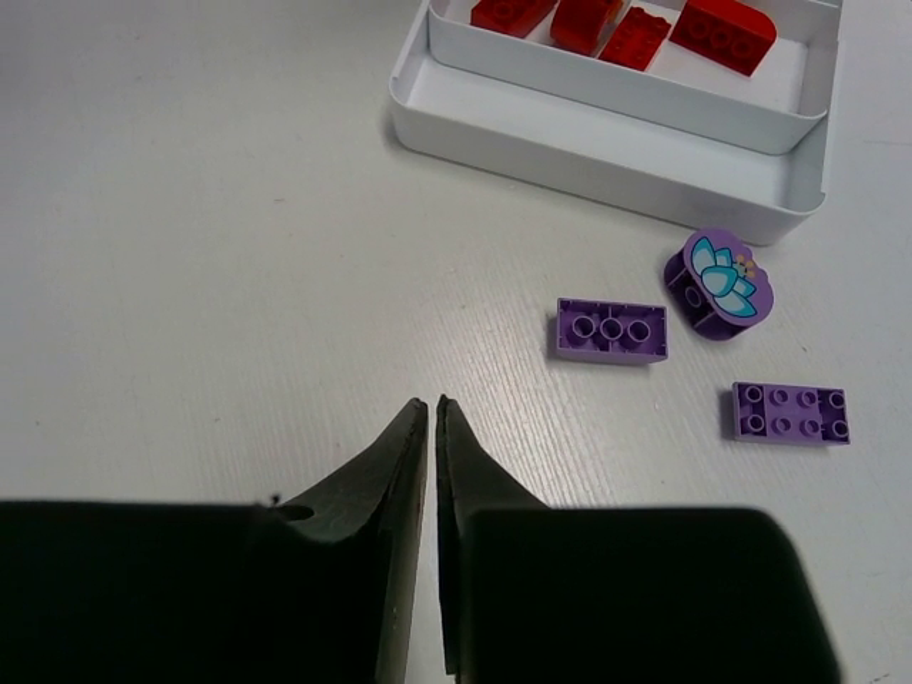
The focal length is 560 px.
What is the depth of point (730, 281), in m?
0.319
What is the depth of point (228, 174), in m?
0.366
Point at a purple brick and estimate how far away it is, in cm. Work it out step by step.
Pixel: (596, 331)
Edges: (557, 329), (666, 335)
Apparent size = √((666 - 557)² + (335 - 329)²) = 109 px
True size ≈ 6.2 cm
Depth = focal length · true size / apparent size = 560 · 6.2 / 109 = 31.9 cm
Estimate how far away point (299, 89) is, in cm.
38.6
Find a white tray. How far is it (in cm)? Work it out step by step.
Pixel: (764, 113)
Edges: (495, 76), (832, 76)
Apparent size = 832 - 495 = 337 px
True size ≈ 21.8 cm
Depth = focal length · true size / apparent size = 560 · 21.8 / 337 = 36.2 cm
